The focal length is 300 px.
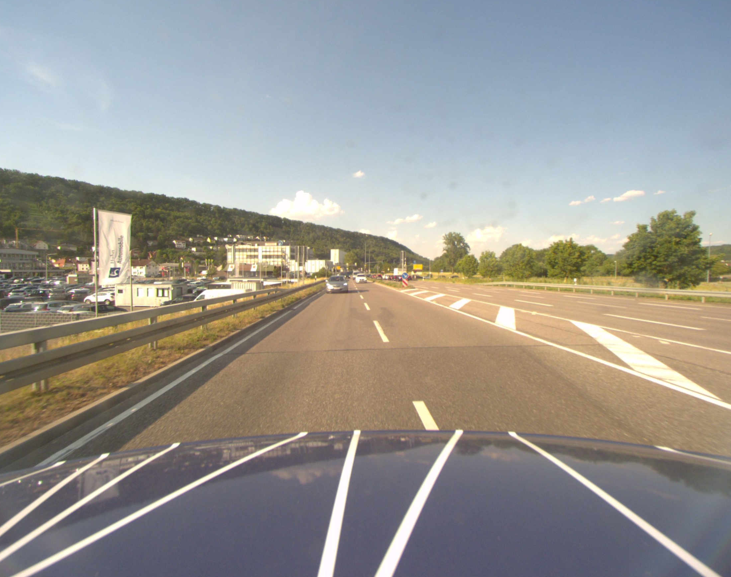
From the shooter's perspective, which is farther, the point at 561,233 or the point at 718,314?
the point at 561,233

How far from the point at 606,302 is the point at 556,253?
41.7 metres

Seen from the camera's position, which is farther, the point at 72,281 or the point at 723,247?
the point at 72,281

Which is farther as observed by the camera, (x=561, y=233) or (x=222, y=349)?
(x=561, y=233)

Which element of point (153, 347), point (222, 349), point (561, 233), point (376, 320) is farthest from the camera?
point (561, 233)

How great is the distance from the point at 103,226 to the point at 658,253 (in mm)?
48117

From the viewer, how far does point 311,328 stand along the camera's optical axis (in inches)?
361

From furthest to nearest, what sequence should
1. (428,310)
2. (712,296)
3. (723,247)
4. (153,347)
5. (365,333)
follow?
(723,247), (712,296), (428,310), (365,333), (153,347)

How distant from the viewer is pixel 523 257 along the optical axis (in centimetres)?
6245

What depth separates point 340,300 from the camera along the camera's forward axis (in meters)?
18.3

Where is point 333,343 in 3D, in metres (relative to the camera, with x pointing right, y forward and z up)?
(-0.76, 7.07, -1.29)

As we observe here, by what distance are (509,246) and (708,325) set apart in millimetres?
61751

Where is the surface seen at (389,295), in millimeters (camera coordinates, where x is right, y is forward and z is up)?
(1331, 17226, -396)

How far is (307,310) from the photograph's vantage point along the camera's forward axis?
13680 mm

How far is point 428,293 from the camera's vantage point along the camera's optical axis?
58.4 ft

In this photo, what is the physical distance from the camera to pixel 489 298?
15393mm

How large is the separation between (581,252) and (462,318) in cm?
5147

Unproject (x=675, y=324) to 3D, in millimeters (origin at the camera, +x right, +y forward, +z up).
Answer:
(8621, 8695, -991)

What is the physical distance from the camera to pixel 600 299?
54.3 feet

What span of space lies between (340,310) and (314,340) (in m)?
6.17

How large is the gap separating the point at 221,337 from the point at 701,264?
4605cm

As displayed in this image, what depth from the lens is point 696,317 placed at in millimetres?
10084

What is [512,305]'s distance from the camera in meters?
12.2
